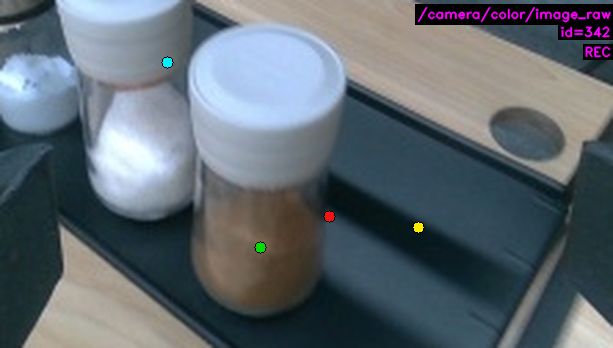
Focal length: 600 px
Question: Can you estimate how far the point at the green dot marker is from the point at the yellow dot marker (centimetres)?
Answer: 11.8

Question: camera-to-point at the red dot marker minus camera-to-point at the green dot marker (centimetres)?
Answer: 8.5

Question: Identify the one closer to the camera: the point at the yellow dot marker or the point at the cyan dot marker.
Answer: point at the cyan dot marker

